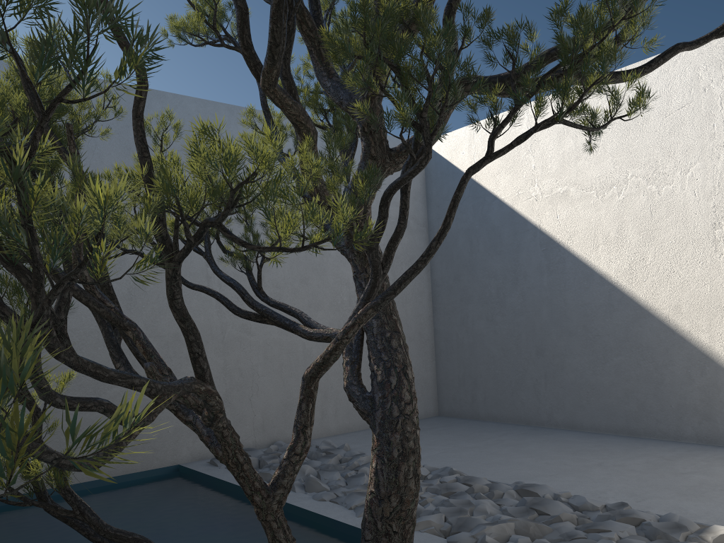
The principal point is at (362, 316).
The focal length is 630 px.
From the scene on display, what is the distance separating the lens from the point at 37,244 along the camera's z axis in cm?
64

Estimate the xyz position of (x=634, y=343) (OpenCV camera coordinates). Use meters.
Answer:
(2.03, 0.20, 4.66)

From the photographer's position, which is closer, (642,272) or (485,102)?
(485,102)

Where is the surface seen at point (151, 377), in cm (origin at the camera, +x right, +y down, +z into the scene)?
(-48, 14, 143)

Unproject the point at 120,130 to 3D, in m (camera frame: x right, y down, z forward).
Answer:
(-1.71, -1.32, 4.42)

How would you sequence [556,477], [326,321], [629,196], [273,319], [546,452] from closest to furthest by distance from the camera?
[273,319] → [556,477] → [546,452] → [629,196] → [326,321]

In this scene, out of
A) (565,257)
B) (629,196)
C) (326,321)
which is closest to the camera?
(629,196)

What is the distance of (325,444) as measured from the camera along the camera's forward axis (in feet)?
15.9

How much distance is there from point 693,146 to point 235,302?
3.49m

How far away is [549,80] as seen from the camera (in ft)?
4.47

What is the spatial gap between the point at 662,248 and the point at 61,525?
425cm

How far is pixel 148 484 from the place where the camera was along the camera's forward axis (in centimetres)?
421

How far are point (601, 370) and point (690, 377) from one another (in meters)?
0.67

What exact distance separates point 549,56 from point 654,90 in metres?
3.43

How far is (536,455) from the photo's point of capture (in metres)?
4.23

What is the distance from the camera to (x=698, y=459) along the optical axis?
3866 millimetres

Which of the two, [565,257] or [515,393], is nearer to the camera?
[565,257]

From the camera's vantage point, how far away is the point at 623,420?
15.6 feet

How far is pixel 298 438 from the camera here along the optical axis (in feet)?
5.58

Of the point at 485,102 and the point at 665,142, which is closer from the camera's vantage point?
the point at 485,102

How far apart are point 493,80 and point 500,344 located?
4.12 m

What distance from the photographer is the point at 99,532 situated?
1584 mm

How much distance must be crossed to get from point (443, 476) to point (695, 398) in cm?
198
